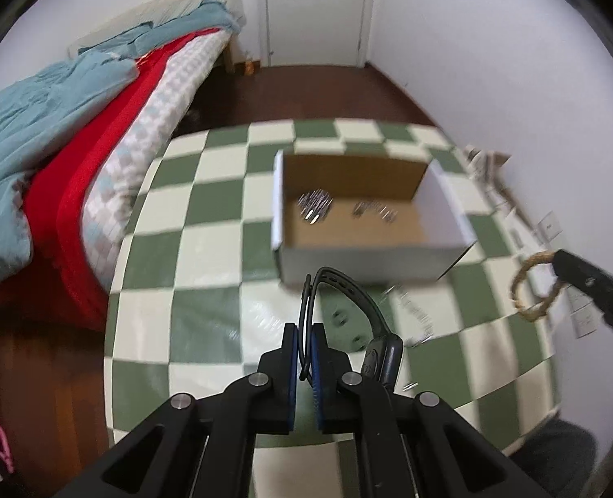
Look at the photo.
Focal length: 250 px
Question: Nearer to camera: point (x=179, y=88), or point (x=234, y=376)?
Answer: point (x=234, y=376)

Question: I want the one farther from the camera, point (x=450, y=179) or point (x=197, y=325).
Answer: point (x=450, y=179)

Question: Which is closer to the camera if you compare point (x=245, y=66) and point (x=182, y=323)?
Answer: point (x=182, y=323)

Question: Point (x=160, y=393) is less than 0.4 m from camera, true? Reply YES or NO.
Answer: YES

